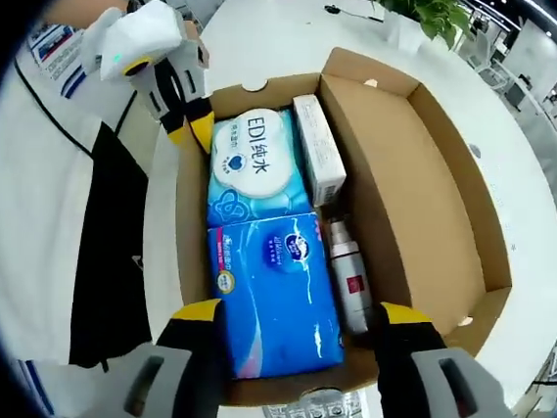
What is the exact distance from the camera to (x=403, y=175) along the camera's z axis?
0.158m

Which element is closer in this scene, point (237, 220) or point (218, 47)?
point (237, 220)

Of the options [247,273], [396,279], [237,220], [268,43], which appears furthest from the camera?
[268,43]

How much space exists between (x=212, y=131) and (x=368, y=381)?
27.5 centimetres

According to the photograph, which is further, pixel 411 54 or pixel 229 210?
pixel 411 54

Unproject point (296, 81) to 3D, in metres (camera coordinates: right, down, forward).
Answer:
(0.018, -0.146, 0.203)

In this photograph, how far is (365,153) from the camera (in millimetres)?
154

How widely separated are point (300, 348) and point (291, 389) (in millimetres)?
35

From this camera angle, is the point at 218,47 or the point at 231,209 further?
the point at 218,47

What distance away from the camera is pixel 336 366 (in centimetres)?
12.4

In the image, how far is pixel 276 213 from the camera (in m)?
0.184

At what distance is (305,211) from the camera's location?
185 millimetres

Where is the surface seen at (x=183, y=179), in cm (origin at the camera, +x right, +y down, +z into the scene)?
(-8.6, -2.7, 17.1)

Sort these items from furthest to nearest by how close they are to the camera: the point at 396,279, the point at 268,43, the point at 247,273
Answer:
the point at 268,43
the point at 247,273
the point at 396,279

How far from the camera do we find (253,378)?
124mm

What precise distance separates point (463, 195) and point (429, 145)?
76 millimetres

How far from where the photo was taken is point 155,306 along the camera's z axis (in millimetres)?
203

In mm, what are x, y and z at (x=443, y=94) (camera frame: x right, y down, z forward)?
(414, -299, 336)

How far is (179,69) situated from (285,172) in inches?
6.06

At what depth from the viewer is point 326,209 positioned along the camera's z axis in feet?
0.757

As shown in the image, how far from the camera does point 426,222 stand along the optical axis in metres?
0.144

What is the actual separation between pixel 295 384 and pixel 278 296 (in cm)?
7.4

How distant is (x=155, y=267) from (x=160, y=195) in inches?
3.96
